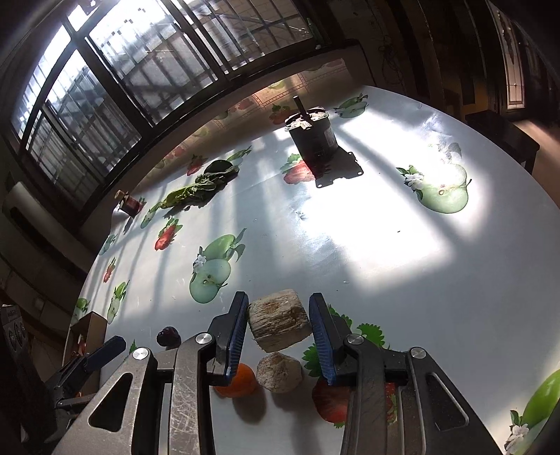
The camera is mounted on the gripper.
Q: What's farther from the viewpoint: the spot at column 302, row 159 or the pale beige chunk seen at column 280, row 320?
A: The spot at column 302, row 159 is deeper.
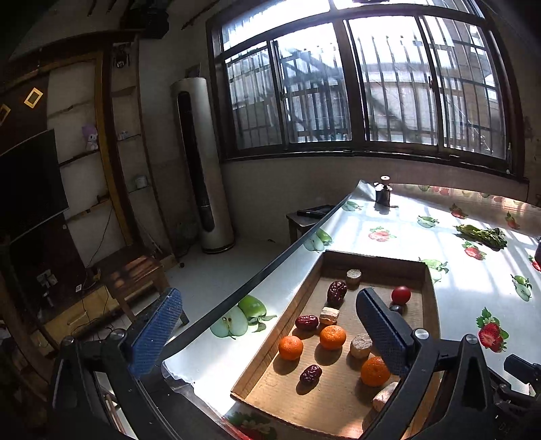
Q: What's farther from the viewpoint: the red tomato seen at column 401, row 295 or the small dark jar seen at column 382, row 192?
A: The small dark jar is deeper.
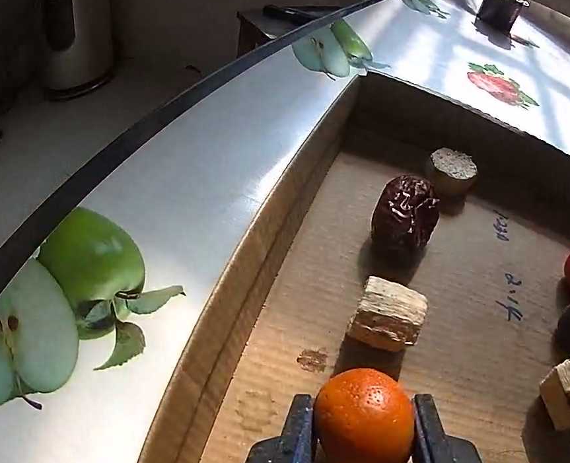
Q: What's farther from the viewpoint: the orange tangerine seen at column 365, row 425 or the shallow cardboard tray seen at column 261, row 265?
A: The shallow cardboard tray is deeper.
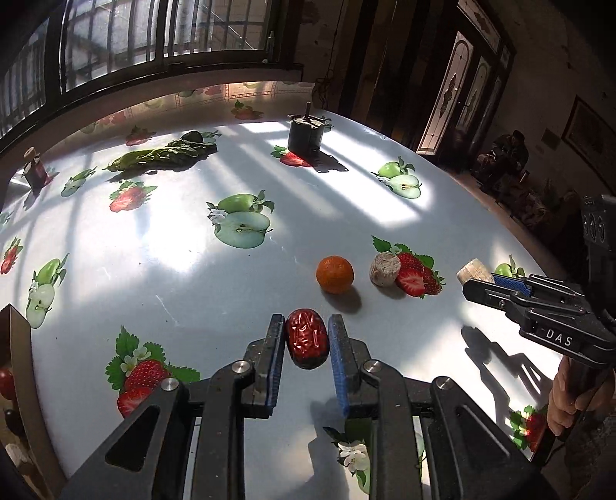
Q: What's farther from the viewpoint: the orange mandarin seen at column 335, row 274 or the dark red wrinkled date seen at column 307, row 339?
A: The orange mandarin is deeper.
